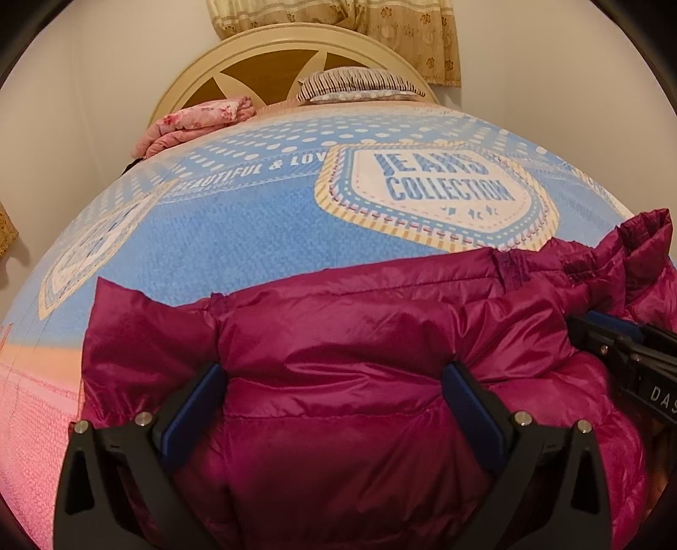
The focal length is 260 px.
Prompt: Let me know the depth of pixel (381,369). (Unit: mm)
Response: ~96 millimeters

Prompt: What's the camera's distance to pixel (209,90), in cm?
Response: ~105.3 centimeters

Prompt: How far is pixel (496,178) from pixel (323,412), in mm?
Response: ~368 millimeters

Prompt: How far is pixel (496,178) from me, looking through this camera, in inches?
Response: ~11.4 inches

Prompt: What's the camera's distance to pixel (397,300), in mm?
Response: ~102 millimeters

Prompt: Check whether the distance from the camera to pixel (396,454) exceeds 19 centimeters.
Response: no

